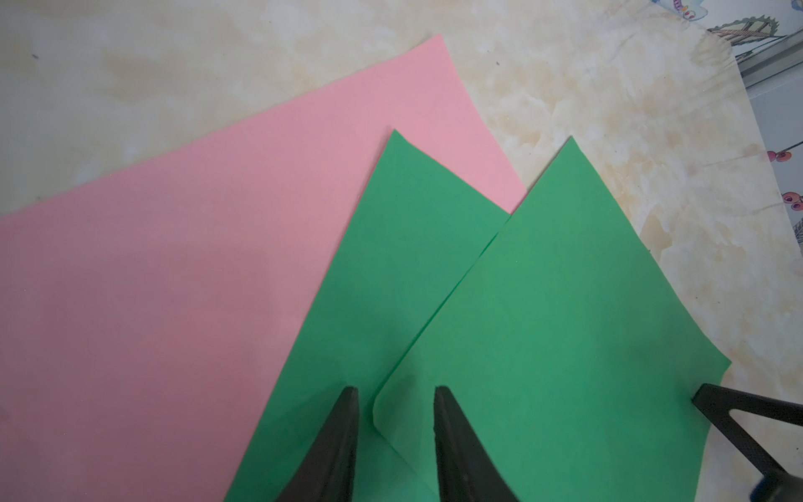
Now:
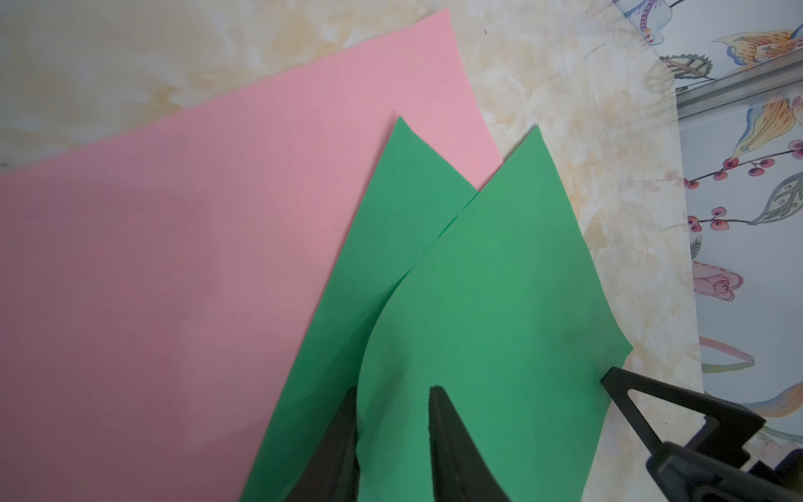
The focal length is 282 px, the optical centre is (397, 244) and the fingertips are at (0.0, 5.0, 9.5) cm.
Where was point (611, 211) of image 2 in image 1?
[671, 206]
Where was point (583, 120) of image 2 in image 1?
[619, 118]
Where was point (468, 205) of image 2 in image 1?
[501, 229]
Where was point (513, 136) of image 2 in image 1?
[541, 152]
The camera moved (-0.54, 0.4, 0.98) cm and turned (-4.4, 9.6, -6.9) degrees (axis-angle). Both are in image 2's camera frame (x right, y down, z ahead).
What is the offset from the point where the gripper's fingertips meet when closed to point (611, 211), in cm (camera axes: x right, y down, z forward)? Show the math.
In image 1: (671, 206)
Lens distortion: small
With the camera's turn undone = (671, 206) rotated by (4.4, -9.6, 6.9) degrees = (596, 217)
Disparity in x = 596 − 611 = -15 px
Pixels from centre = 596 − 397 = 199 px
Depth = (focal length × move right − pixels from centre × move ahead) ÷ disparity = (282 × (-0.54) − 199 × 0.98) ÷ (-15) = (-152.28 − 195.02) ÷ (-15) = -347.3 ÷ (-15) = 23.2 cm
Right of the camera ≈ 17.7 cm
Down from the camera ≈ -2.5 cm
Offset = (right, down, depth) − fingertips = (17.7, -2.5, 23.2) − (0.0, 5.0, 9.5) = (17.7, -7.5, 13.7) cm
Would the fingertips close on that exact spot? no
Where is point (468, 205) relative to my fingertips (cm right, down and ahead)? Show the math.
In image 1: (501, 229)
Lens distortion: small
With the camera's turn undone = (501, 229) rotated by (4.4, -9.6, 6.9) degrees = (453, 218)
Disparity in x = 453 − 468 = -15 px
Pixels from centre = 453 − 397 = 56 px
Depth = (focal length × move right − pixels from centre × move ahead) ÷ disparity = (282 × (-0.54) − 56 × 0.98) ÷ (-15) = (-152.28 − 54.88) ÷ (-15) = -207.16 ÷ (-15) = 13.8 cm
Right of the camera = (x − centre x) × depth ÷ focal length = (468 − 397) × 13.8 ÷ 282 = 3.5 cm
Down from the camera = (y − centre y) × depth ÷ focal length = (205 − 244) × 13.8 ÷ 282 = -1.9 cm
Offset = (right, down, depth) − fingertips = (3.5, -1.9, 13.8) − (0.0, 5.0, 9.5) = (3.5, -6.9, 4.3) cm
Would the fingertips close on that exact spot? no
